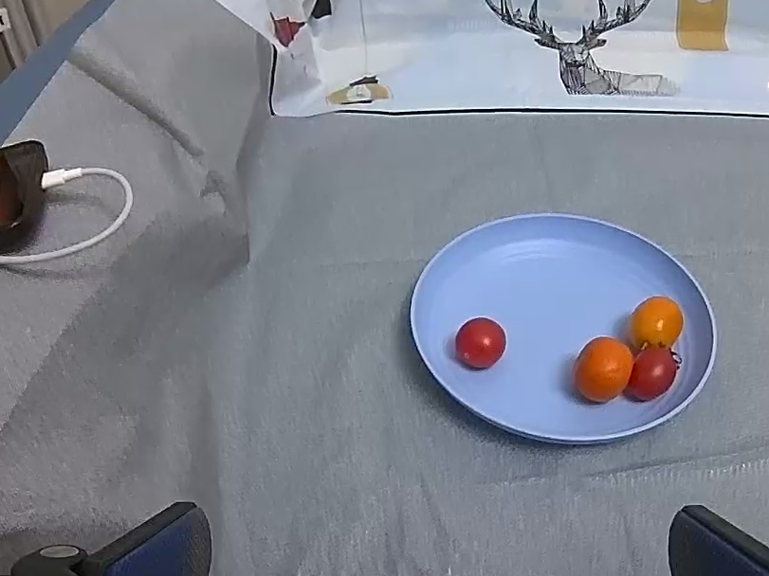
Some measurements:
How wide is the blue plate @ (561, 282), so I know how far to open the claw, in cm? 19.3 cm
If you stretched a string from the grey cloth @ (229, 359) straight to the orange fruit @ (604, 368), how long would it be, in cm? 23.4 cm
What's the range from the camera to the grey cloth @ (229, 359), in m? 0.441 m
